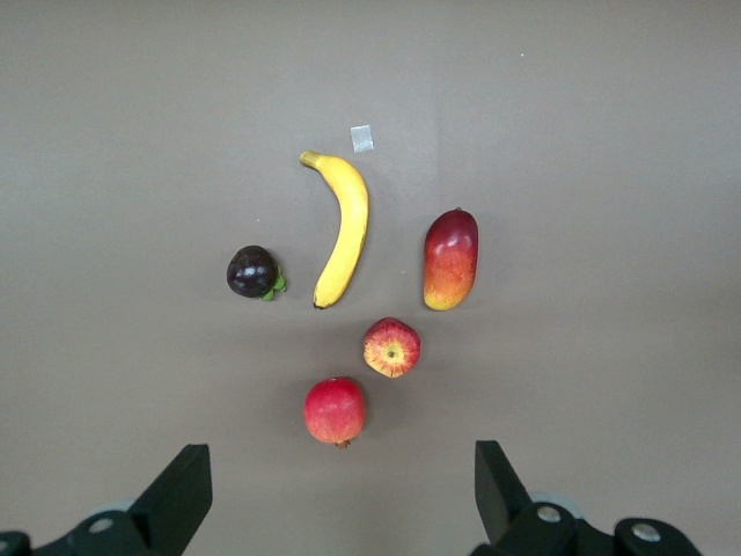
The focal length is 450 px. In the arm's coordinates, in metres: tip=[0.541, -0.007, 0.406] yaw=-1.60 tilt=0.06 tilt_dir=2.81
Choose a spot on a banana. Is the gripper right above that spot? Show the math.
Banana: at (345, 182)
Going straight down, the gripper lands at: (372, 283)
Error right in the picture ≈ -0.028 m
Error up in the picture ≈ 0.124 m
Picture right, in the arm's axes = (cos(yaw), sin(yaw)) = (cos(-1.60), sin(-1.60)) = (-0.029, -1.000)
Picture up, in the arm's axes = (-sin(yaw), cos(yaw)) = (1.000, -0.029)
Move = error right · picture right + error up · picture up = -0.028 · (-0.029, -1.000) + 0.124 · (1.000, -0.029) = (0.125, 0.024) m
Target = tip + move = (0.541, -0.007) + (0.125, 0.024) = (0.666, 0.017) m
Length of the move = √(0.125² + 0.024²) = 0.127 m
Lined up (within 0.02 m)? 0.127 ≥ 0.02, so no
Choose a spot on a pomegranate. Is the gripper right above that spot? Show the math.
Pomegranate: at (336, 402)
Going straight down, the gripper lands at: (372, 283)
Error right in the picture ≈ -0.045 m
Error up in the picture ≈ -0.135 m
Picture right, in the arm's axes = (cos(yaw), sin(yaw)) = (cos(-1.60), sin(-1.60)) = (-0.029, -1.000)
Picture up, in the arm's axes = (-sin(yaw), cos(yaw)) = (1.000, -0.029)
Move = error right · picture right + error up · picture up = -0.045 · (-0.029, -1.000) + (-0.135) · (1.000, -0.029) = (-0.134, 0.049) m
Target = tip + move = (0.541, -0.007) + (-0.134, 0.049) = (0.407, 0.042) m
Length of the move = √((-0.134)² + 0.049²) = 0.143 m
Lined up (within 0.02 m)? 0.143 ≥ 0.02, so no
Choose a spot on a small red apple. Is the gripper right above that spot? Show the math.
Small red apple: at (391, 344)
Going straight down, the gripper lands at: (372, 283)
Error right in the picture ≈ 0.023 m
Error up in the picture ≈ -0.063 m
Picture right, in the arm's axes = (cos(yaw), sin(yaw)) = (cos(-1.60), sin(-1.60)) = (-0.029, -1.000)
Picture up, in the arm's axes = (-sin(yaw), cos(yaw)) = (1.000, -0.029)
Move = error right · picture right + error up · picture up = 0.023 · (-0.029, -1.000) + (-0.063) · (1.000, -0.029) = (-0.064, -0.021) m
Target = tip + move = (0.541, -0.007) + (-0.064, -0.021) = (0.477, -0.028) m
Length of the move = √((-0.064)² + (-0.021)²) = 0.067 m
Lined up (within 0.02 m)? 0.067 ≥ 0.02, so no
